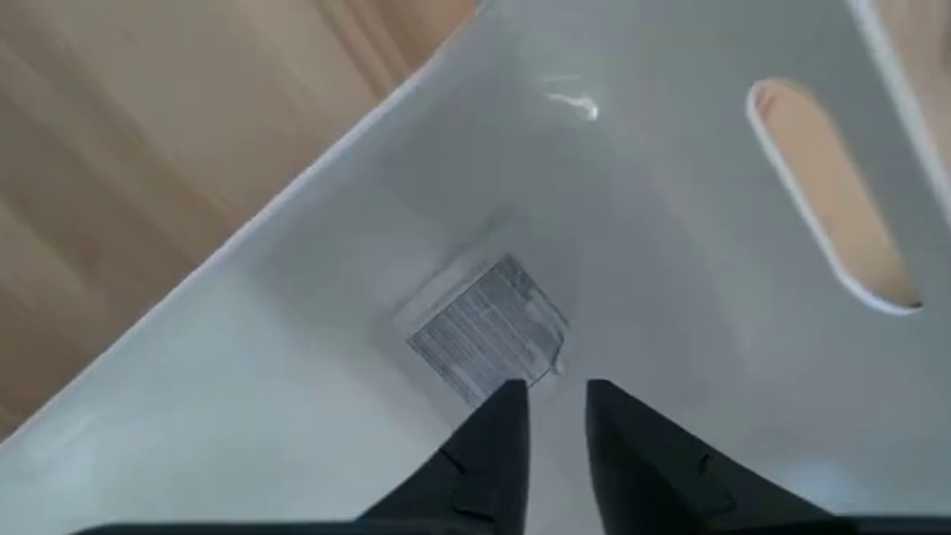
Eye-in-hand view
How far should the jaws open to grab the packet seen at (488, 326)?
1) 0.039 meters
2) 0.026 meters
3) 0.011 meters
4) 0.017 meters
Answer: 1)
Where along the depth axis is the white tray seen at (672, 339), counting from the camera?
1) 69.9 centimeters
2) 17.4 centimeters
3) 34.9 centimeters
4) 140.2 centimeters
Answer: 2)
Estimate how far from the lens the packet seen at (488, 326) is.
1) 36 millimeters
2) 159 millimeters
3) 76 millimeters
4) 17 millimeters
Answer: 2)
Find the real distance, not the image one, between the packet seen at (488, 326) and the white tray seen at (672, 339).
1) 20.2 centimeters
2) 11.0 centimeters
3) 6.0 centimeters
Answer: 3)
